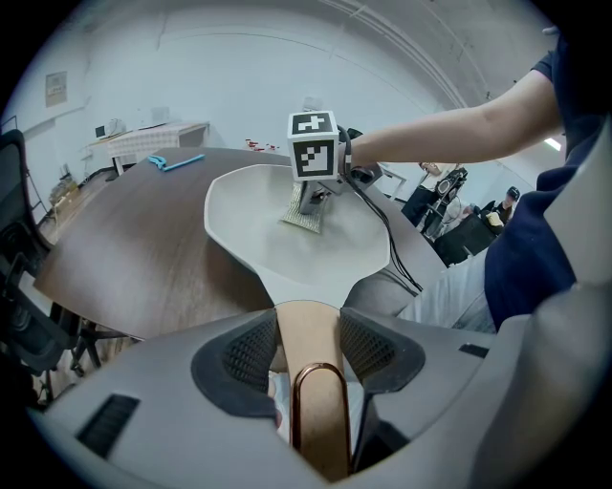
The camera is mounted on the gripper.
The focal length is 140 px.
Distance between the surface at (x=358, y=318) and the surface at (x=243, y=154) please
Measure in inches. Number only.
29.8
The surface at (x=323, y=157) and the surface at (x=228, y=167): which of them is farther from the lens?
surface at (x=228, y=167)
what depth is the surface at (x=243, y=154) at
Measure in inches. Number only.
23.1
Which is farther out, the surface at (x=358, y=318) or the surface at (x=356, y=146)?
surface at (x=356, y=146)
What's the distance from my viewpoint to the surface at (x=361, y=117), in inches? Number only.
83.0
